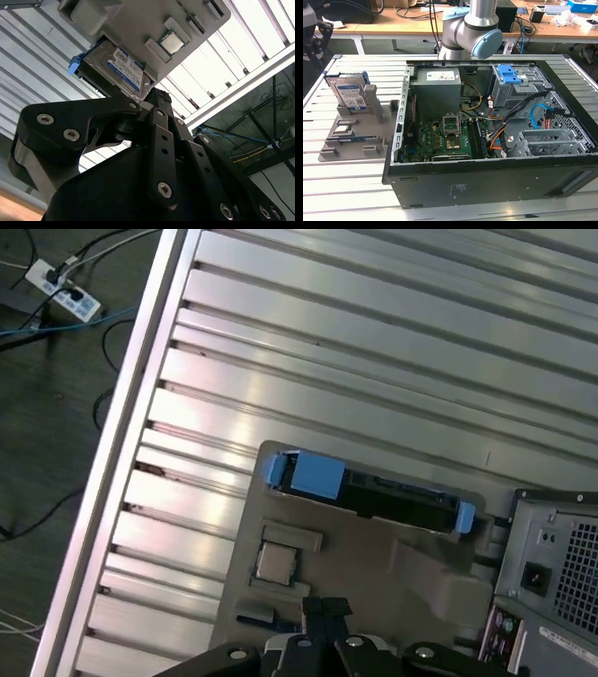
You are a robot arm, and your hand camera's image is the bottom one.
How far off is pixel [466, 568] from the processor chip @ [276, 561] in centimeters?
=> ~17.8 cm
Not the pixel distance, the real one: how far is pixel [394, 462] from pixel [563, 654] in centimeters?
=> Somewhere around 19.3 cm.
I'd like the distance from the camera to the processor chip @ [276, 561]. [centimeters]
=> Depth: 35.6 cm.
What distance is there between pixel [327, 327] and pixel [77, 564] in centimeters?
=> approx 32.4 cm
pixel [563, 654] further than 37 cm from cam
Return a boolean.
=> False
Give the depth of pixel [64, 595] relative to the camera. [centimeters]
=> Around 36.3 cm.
Along the viewing direction, how far away is pixel [394, 462] in centimeters?
=> About 38.2 cm from the camera.
